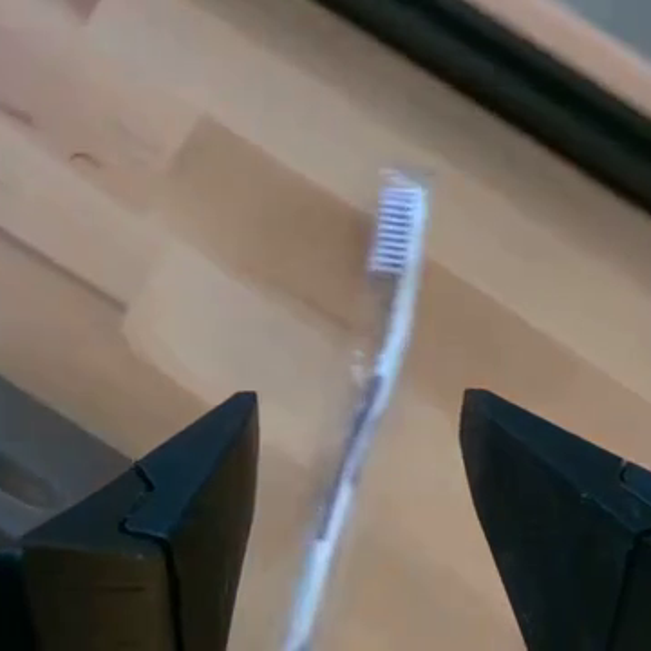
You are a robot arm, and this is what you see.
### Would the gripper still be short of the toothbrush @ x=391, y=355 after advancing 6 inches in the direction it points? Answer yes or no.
no

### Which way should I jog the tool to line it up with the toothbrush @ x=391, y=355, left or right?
right

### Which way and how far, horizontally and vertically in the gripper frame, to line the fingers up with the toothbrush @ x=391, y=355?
right by 0.6 inches, down by 1.1 inches

